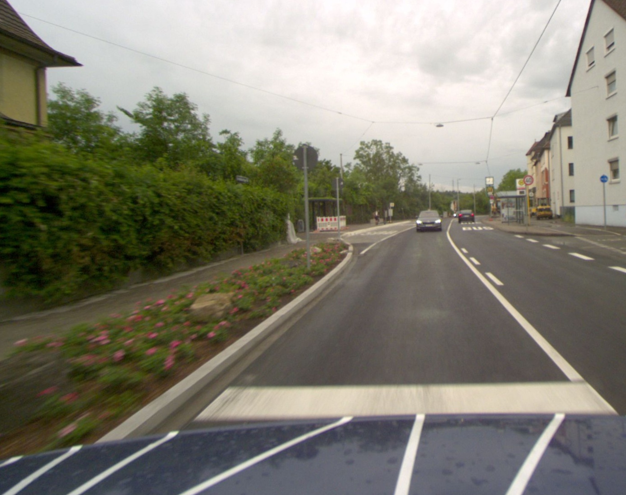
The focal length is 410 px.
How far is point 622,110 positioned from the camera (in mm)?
19221

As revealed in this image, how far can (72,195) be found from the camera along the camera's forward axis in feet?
27.3

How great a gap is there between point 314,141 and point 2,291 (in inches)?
2032

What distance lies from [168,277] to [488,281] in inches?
309

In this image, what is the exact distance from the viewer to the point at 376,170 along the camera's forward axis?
6768 centimetres

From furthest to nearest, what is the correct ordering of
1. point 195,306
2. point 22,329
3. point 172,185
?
1. point 172,185
2. point 22,329
3. point 195,306

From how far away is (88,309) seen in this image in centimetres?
900

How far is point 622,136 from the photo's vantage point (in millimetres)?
19386

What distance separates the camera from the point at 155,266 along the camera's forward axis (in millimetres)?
11094

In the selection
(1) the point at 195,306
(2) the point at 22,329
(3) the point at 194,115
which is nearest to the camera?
(1) the point at 195,306

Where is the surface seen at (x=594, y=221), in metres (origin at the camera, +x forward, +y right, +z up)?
(24.02, 18.83, 1.56)

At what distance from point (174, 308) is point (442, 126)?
72.7 feet

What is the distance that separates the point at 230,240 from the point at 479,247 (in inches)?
355

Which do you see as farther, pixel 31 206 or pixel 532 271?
pixel 532 271

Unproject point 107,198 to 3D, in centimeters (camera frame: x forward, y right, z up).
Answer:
(920, -375, 100)

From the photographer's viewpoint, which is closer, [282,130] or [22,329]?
[22,329]

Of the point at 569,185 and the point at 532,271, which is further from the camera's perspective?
the point at 569,185

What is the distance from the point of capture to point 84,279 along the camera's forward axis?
914cm

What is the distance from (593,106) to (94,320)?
1106 inches

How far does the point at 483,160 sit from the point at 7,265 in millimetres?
41514

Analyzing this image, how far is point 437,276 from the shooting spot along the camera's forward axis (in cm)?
939

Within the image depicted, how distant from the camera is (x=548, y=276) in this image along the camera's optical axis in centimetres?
832

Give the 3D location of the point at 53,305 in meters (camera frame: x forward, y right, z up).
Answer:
(8.30, -4.05, -0.89)
